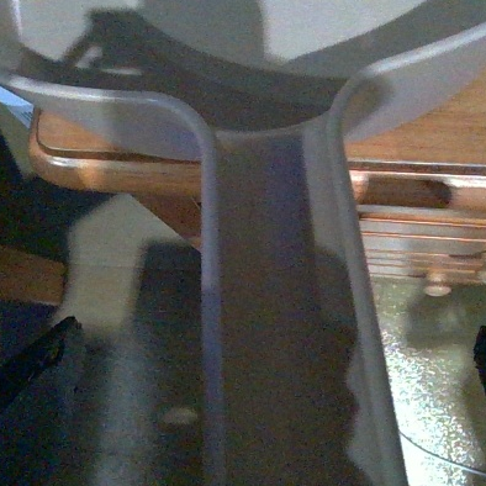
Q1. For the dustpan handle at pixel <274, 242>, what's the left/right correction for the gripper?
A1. Left: 0.1 centimetres.

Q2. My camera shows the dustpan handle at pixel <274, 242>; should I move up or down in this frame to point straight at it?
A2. Up.

